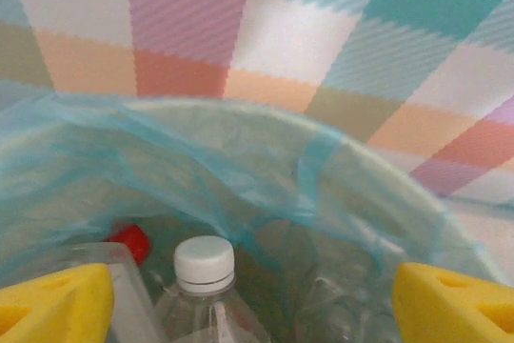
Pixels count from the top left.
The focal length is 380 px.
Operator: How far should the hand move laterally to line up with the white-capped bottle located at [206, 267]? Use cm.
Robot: About 2 cm left.
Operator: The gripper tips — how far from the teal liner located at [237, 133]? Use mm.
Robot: About 84 mm.
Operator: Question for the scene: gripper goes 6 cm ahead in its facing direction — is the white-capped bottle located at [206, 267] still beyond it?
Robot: Yes
